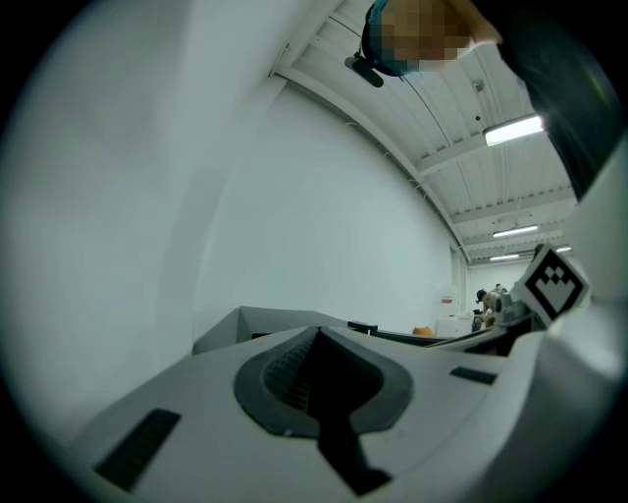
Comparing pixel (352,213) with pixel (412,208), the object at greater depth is pixel (412,208).
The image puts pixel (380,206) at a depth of 1202 mm.
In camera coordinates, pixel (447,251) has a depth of 2183 mm.
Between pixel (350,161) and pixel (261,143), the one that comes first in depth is pixel (261,143).
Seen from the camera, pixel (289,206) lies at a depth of 744 mm.
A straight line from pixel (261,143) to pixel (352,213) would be 722 mm long.
